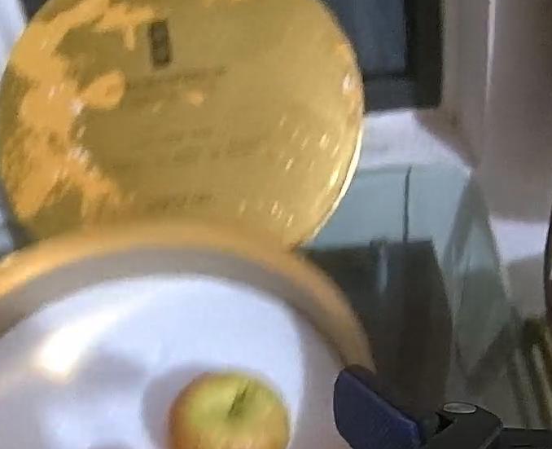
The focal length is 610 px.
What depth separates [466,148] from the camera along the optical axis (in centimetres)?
69.9

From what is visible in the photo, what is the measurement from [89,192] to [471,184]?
416 millimetres

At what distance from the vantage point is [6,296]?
50.0 cm

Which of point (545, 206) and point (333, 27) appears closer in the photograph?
point (333, 27)

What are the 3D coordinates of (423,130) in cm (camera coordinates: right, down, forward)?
(18.4, -11.4, 73.1)

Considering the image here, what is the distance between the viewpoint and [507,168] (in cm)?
65.1

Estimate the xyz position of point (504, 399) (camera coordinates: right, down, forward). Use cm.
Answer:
(19.5, 14.2, 47.0)

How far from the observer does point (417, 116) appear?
29.48 inches

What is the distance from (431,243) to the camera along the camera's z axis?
0.620m

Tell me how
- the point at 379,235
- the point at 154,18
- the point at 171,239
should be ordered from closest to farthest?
the point at 171,239
the point at 154,18
the point at 379,235

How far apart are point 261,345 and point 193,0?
0.337 m

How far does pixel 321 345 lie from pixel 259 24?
1.001 ft

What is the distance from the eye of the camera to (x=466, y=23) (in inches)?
24.43

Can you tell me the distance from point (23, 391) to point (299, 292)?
0.242 metres

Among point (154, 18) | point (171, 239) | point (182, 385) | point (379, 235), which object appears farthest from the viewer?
point (379, 235)

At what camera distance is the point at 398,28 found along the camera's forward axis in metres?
0.702

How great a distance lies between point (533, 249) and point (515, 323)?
0.209 m

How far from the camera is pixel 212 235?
50.4 centimetres

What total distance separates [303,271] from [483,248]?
24.6 cm

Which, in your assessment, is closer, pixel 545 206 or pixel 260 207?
pixel 260 207

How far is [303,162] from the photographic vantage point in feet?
1.816

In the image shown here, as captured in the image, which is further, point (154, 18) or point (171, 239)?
point (154, 18)

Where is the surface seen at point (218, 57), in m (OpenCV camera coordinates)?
(-0.051, -0.159, 0.565)
